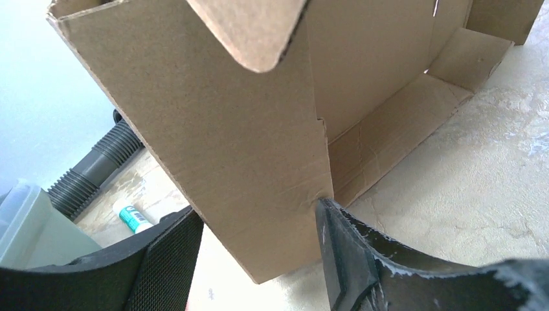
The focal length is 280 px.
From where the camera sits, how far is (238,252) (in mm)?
142

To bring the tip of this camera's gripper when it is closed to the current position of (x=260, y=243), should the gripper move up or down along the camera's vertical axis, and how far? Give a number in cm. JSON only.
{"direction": "down", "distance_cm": 2.1}

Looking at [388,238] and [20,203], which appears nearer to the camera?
[388,238]

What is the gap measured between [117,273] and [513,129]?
0.297 meters

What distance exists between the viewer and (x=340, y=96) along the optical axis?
22.8 centimetres

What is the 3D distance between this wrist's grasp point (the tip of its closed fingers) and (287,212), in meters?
0.017

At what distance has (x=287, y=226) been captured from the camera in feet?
0.474

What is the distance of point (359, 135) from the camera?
25.9 cm

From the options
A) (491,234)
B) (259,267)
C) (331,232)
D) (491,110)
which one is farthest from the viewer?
(491,110)

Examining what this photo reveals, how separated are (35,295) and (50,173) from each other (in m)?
0.538

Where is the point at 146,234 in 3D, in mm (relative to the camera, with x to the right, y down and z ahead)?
(-45, 26, 94)

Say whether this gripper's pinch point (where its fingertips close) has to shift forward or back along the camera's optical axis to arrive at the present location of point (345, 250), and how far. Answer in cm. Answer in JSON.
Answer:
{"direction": "back", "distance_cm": 4.8}

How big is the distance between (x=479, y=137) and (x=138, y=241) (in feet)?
0.893

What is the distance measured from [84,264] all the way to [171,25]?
0.203ft

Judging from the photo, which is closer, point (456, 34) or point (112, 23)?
point (112, 23)

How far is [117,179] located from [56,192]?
72mm

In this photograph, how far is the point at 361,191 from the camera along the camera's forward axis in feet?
0.773

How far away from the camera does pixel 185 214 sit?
4.61 inches

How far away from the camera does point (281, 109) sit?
0.327ft

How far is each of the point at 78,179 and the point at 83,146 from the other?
12.6 centimetres

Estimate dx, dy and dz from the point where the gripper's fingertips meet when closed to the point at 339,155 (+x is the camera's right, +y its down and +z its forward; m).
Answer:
(0.062, -0.025, 0.101)

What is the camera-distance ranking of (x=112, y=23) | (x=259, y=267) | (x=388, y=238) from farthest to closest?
(x=259, y=267)
(x=388, y=238)
(x=112, y=23)

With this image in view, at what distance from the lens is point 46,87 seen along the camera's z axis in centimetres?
41.1

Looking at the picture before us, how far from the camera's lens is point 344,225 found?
0.106 metres

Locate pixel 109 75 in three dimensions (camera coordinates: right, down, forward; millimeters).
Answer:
(-43, -21, 71)

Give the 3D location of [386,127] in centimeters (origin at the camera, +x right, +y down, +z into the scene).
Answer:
(10.2, -2.8, 26.3)

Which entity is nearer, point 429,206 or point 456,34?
point 429,206
